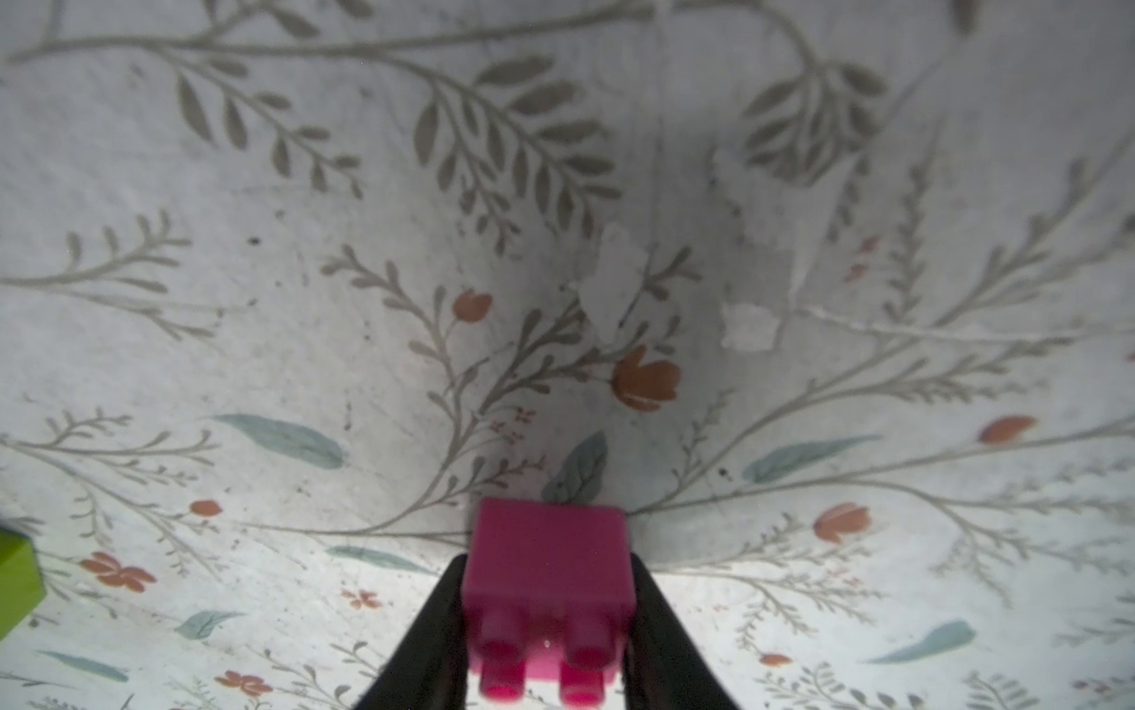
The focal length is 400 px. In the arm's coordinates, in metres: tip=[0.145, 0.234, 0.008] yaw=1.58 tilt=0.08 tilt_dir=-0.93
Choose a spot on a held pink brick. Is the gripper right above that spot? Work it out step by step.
Held pink brick: pixel (548, 557)
Spot straight below the gripper: (553, 574)
Offset right in the image: about -0.001 m
Offset up in the image: about 0.020 m
Image right, in the arm's axes = (cos(yaw), sin(yaw)) = (cos(1.58), sin(1.58)) = (-0.009, 1.000)
Image up, in the arm's axes = (-sin(yaw), cos(yaw)) = (-1.000, -0.009)
Move = offset right * image right + offset up * image up = -0.001 * (-0.009, 1.000) + 0.020 * (-1.000, -0.009) = (-0.020, -0.001) m
Target = tip + move = (0.145, 0.234) + (-0.020, -0.001) = (0.125, 0.233) m
Distance to move = sqrt((-0.020)^2 + (-0.001)^2) = 0.02002 m
Lined up (within 0.02 m)? 0.02002 >= 0.02, so no
